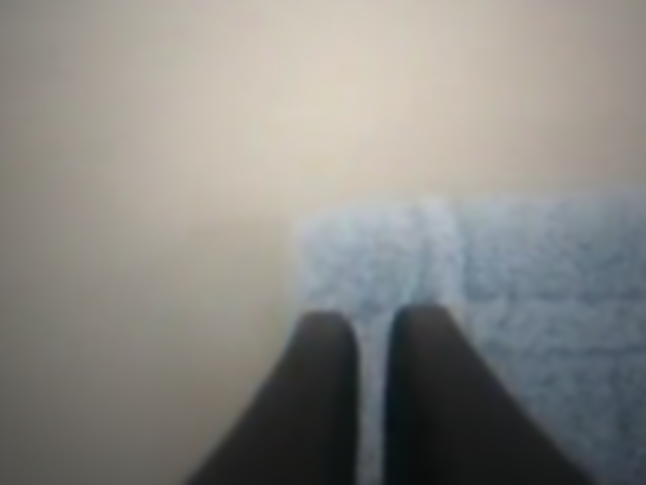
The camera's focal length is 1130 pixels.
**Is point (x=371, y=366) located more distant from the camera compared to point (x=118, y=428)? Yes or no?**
no

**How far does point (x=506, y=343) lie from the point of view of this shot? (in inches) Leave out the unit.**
6.1

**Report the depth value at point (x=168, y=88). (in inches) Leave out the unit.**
7.1

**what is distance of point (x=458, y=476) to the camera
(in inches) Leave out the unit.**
3.3

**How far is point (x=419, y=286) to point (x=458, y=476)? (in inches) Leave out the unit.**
3.0

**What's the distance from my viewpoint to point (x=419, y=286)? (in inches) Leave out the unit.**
6.3

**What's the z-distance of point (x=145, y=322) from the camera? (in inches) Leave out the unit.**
6.8

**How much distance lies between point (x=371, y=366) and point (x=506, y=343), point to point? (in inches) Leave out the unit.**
1.9

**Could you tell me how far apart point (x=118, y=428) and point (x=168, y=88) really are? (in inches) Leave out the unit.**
2.1

